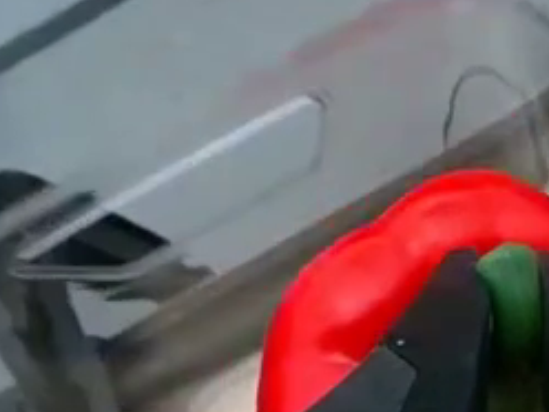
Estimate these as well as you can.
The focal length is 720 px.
At what distance from the camera does the red pepper at [395, 289] appear in inches? Leave out the unit.
Answer:
4.3
At what distance from the camera does pixel [262, 63] appear in inches? Leave out the unit.
Answer:
54.7
At what distance from the camera does pixel [368, 313] appear in inches? Leave out the unit.
Answer:
4.3
At what distance from the camera does pixel [200, 375] appear in inches? Leave out the unit.
Answer:
9.4
